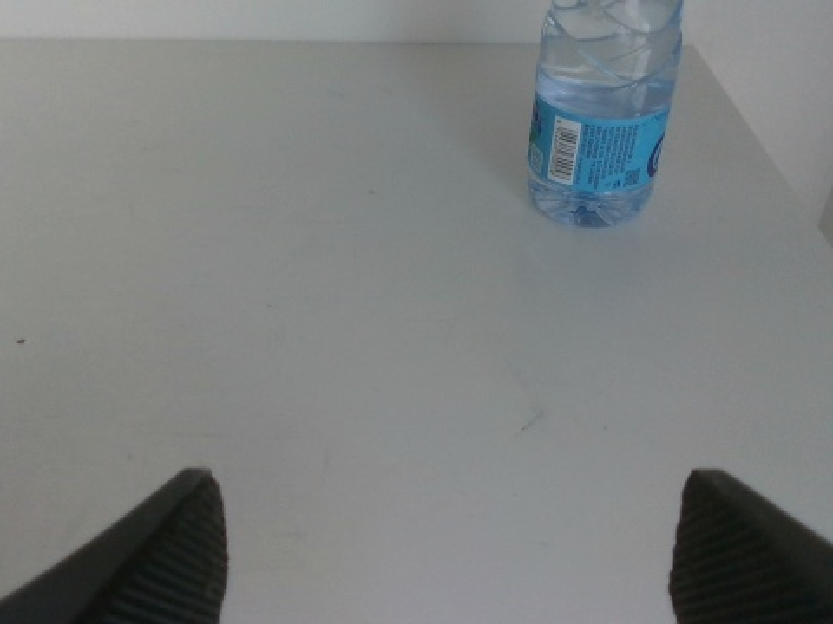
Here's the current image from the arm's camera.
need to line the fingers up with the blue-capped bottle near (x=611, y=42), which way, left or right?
right

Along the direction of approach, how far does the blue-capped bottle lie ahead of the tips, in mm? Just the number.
259

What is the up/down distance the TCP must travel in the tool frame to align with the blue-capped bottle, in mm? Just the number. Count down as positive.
-62

